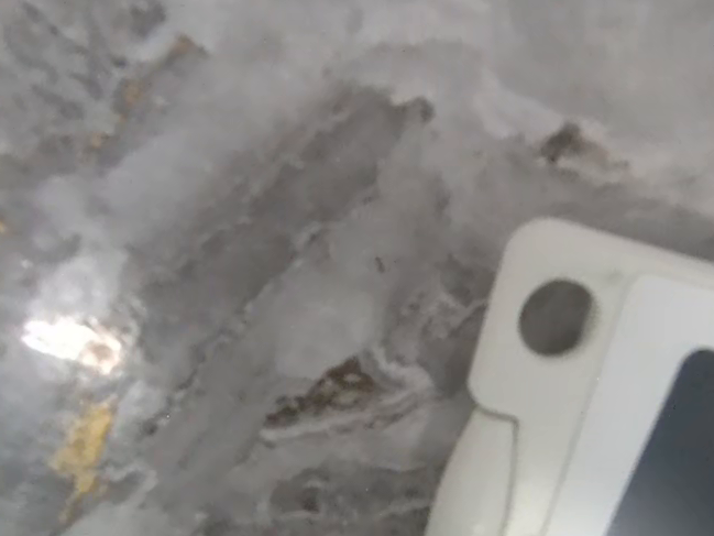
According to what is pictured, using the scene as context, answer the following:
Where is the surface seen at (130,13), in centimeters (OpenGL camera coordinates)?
(-1.8, 1.9, -6.3)

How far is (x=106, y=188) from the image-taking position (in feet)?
0.22

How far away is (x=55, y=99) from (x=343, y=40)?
2.4 centimetres

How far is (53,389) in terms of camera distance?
7.2cm

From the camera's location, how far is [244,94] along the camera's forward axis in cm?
6.5

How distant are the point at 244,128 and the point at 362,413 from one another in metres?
0.03

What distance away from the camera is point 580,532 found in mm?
75

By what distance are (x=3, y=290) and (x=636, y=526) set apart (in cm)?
6.6

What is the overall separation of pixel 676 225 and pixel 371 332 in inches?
1.19

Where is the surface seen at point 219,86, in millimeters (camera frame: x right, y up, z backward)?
(-11, 14, -65)

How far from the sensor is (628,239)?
0.07 metres

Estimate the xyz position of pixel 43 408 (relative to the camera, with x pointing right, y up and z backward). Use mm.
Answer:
(-30, -13, -73)

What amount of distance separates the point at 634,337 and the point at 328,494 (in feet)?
0.11

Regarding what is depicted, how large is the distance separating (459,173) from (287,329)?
21 mm

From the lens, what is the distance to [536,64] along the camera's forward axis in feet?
0.21

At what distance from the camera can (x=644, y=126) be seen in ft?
0.22

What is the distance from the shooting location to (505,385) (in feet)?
0.24

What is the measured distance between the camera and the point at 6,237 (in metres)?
0.07
